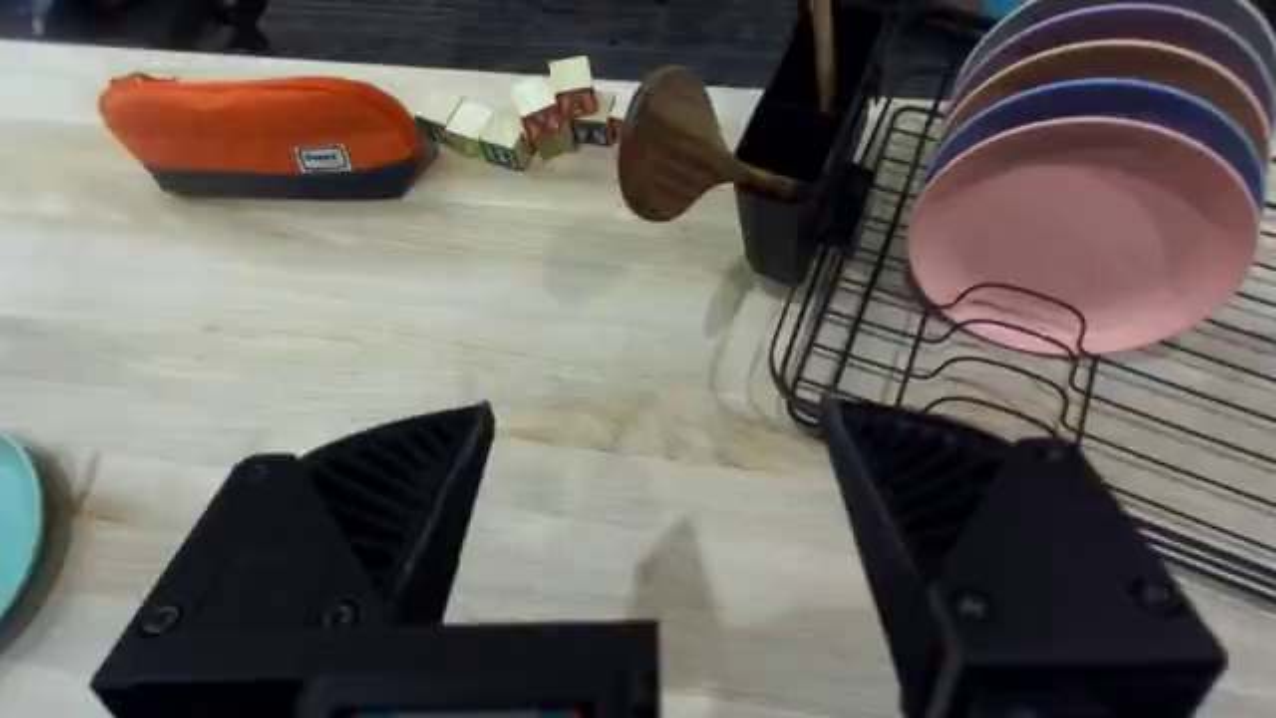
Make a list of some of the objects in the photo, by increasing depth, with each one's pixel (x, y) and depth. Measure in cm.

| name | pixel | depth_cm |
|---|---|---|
| wooden spoon | [672, 150] | 35.1 |
| blue plate | [1177, 110] | 36.1 |
| brown plate | [1191, 72] | 37.1 |
| pink plate | [1087, 234] | 42.7 |
| black utensil holder | [786, 132] | 46.1 |
| black wire dish rack | [1181, 429] | 46.5 |
| teal plate | [20, 489] | 50.4 |
| orange pencil case | [302, 138] | 53.3 |
| wooden letter block | [571, 80] | 53.9 |
| wooden letter block | [547, 128] | 55.1 |
| wooden letter block | [505, 144] | 55.7 |
| wooden letter block | [619, 110] | 56.3 |
| wooden letter block | [465, 130] | 56.6 |
| wooden letter block | [595, 128] | 56.9 |
| wooden letter block | [435, 114] | 57.5 |

